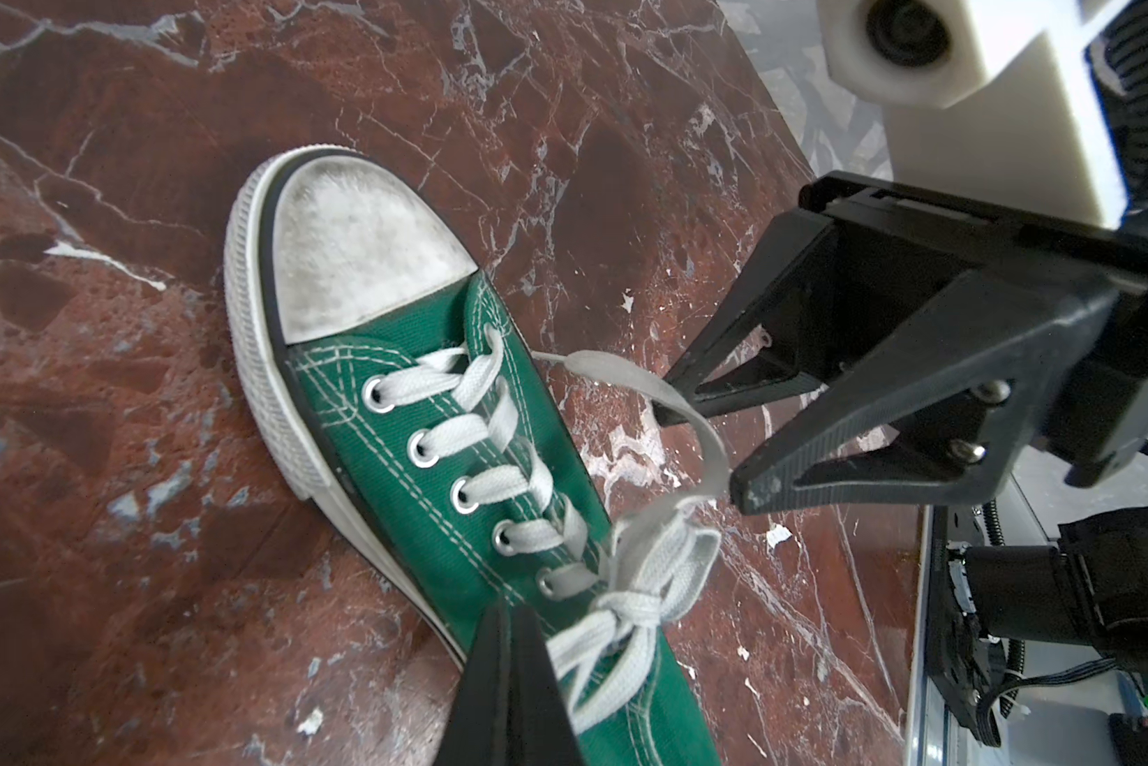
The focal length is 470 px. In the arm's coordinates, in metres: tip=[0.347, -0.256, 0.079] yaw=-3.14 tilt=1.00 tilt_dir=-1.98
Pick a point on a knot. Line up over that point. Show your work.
Knot: pixel (622, 611)
Going straight down, the gripper lands at: (388, 619)
Error right in the image ≈ 0.035 m
Error up in the image ≈ 0.003 m
Image right, in the arm's axes = (cos(yaw), sin(yaw)) = (cos(-3.14), sin(-3.14)) = (-1.000, -0.002)
Image up, in the arm's axes = (-sin(yaw), cos(yaw)) = (0.002, -1.000)
Move = error right × image right + error up × image up = 0.035 × (-1.000, -0.002) + 0.003 × (0.002, -1.000) = (-0.035, -0.003) m
New position = tip + move = (0.347, -0.256) + (-0.035, -0.003) = (0.312, -0.259) m
Distance to move = √((-0.035)² + (-0.003)²) = 0.035 m
Already lined up (within 0.02 m)? 0.035 ≥ 0.02, so no
